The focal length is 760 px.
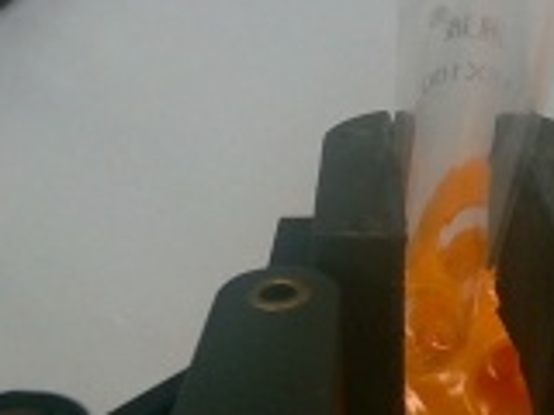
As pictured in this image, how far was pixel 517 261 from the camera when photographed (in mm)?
86

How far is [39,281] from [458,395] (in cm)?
14.7

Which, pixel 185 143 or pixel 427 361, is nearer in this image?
pixel 427 361

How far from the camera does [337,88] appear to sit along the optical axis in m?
0.248

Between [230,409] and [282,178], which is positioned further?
[282,178]

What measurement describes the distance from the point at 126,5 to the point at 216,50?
50 mm

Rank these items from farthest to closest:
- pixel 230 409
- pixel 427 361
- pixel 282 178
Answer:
pixel 282 178 > pixel 427 361 > pixel 230 409

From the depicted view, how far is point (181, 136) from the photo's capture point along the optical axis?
0.255 m

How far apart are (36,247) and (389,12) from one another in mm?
140

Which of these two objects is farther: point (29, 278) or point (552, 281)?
point (29, 278)

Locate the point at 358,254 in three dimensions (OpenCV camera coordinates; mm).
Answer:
(9, 5, 77)

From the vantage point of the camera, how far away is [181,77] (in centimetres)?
27.1

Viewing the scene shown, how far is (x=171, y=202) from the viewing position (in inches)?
9.47

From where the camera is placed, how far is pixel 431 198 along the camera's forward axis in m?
0.084

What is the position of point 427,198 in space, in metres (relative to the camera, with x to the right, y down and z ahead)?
(0.017, -0.001, 0.084)

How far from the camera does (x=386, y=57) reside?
0.819 ft

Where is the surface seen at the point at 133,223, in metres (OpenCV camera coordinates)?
(-0.043, 0.005, 0.240)

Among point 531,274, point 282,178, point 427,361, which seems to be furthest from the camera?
point 282,178

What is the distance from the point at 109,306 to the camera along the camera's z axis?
8.90 inches

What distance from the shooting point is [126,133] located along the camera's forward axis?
26.3cm

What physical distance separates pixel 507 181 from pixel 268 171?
15.9 cm

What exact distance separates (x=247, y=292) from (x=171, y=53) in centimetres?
21.6
